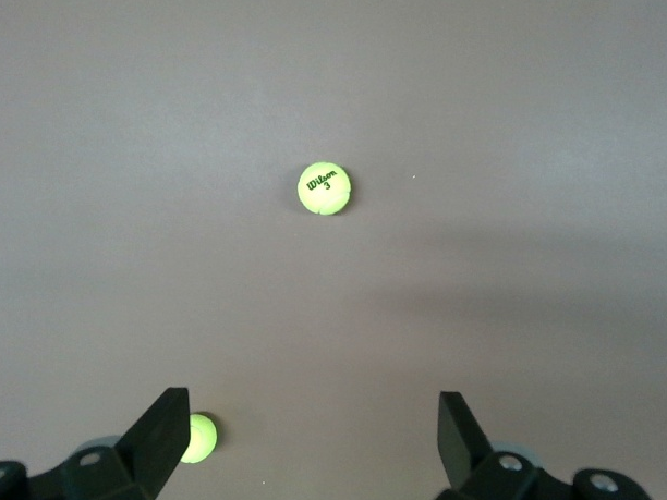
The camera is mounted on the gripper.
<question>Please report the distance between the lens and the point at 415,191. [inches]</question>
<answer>The range from the camera to the point at 415,191 is 23.0 in.</answer>
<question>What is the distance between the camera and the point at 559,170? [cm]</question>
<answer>Seen from the camera, the point at 559,170 lies at a depth of 56.8 cm.</answer>
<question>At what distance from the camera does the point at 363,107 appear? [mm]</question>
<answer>Seen from the camera, the point at 363,107 lies at a depth of 572 mm.</answer>
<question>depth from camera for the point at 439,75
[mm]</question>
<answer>Seen from the camera, the point at 439,75 lies at a depth of 560 mm.</answer>
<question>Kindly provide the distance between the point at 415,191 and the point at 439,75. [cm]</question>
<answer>distance from the point at 415,191 to the point at 439,75 is roughly 15.5 cm</answer>
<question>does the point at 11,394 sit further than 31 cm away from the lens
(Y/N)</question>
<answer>Y</answer>
